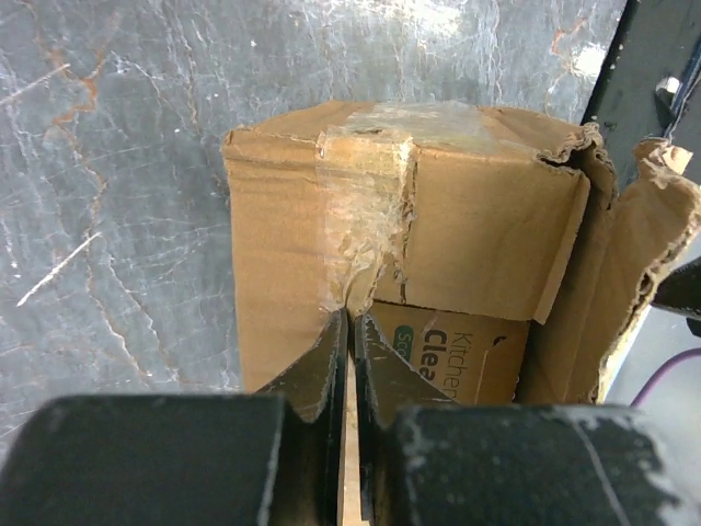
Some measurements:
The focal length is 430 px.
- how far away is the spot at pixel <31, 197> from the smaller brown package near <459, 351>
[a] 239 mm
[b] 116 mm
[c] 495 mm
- [a]
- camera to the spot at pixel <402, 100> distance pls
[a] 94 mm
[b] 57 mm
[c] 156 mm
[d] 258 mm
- [d]
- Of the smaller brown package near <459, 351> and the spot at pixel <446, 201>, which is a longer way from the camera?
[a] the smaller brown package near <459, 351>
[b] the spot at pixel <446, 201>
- [a]
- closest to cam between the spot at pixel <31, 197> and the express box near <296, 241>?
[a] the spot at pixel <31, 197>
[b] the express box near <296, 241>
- [b]
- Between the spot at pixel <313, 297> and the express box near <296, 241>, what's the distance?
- 20 mm.
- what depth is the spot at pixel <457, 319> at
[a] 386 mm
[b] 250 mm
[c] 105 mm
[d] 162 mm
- [d]
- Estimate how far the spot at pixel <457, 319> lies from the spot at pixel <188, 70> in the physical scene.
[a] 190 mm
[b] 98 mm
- [a]
